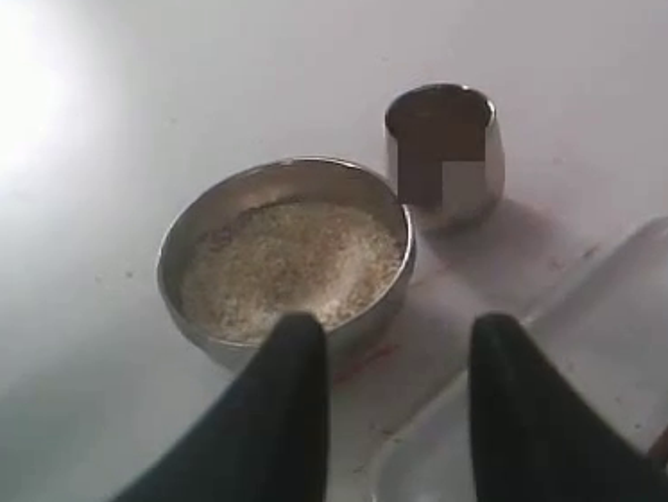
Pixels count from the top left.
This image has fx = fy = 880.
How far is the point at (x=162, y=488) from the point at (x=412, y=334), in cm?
approx 44.0 centimeters

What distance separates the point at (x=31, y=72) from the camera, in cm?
Estimated at 79.3 centimeters.

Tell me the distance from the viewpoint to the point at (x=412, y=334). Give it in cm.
About 51.1 centimeters from the camera.

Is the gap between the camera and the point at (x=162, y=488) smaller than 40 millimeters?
Nope.

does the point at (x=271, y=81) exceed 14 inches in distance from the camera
Yep.

